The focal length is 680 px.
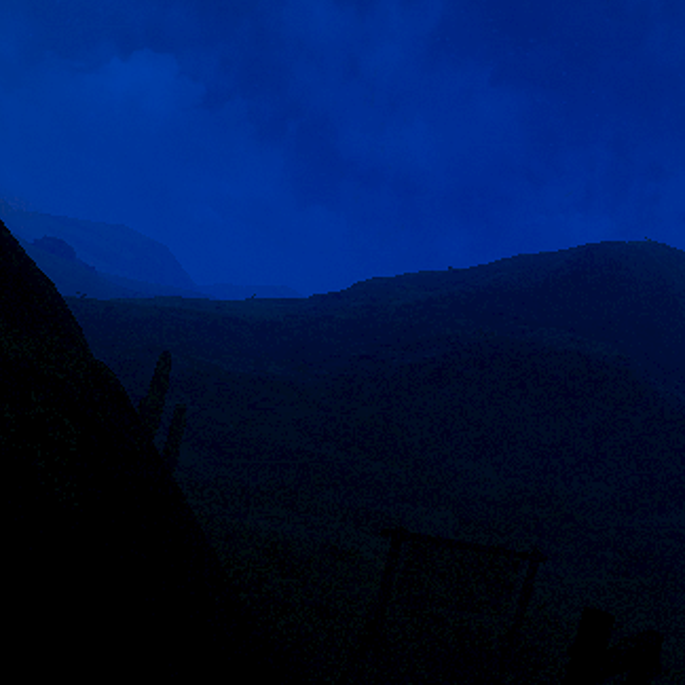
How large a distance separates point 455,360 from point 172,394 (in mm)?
15306

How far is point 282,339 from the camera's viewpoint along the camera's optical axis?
50.0 metres

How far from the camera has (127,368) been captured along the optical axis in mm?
39002

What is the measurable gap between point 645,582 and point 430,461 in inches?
446

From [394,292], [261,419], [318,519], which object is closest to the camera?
[318,519]

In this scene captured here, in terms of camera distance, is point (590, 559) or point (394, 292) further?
point (394, 292)

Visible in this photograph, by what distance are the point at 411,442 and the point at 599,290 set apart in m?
25.7

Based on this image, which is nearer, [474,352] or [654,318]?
[474,352]

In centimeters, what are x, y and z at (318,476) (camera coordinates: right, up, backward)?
(-104, -560, -2813)

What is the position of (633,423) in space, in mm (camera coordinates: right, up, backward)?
(15070, -4096, -33554)

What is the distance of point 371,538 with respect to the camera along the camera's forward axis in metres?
21.4

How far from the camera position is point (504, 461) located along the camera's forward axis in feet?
108

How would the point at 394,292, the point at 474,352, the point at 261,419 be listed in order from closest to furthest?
the point at 261,419 → the point at 474,352 → the point at 394,292

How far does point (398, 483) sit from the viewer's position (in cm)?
2782

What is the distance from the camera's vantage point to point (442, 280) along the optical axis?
6091cm

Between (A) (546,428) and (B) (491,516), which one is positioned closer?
(B) (491,516)

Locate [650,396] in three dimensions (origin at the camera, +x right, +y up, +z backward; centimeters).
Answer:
(1653, -276, -3487)

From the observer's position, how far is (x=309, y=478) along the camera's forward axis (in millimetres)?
28217

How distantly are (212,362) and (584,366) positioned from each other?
22.1m

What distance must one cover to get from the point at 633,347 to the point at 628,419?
40.2 ft

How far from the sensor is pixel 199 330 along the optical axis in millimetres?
49447

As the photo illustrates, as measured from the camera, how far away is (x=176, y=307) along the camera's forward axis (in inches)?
2086

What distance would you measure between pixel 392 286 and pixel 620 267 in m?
19.1
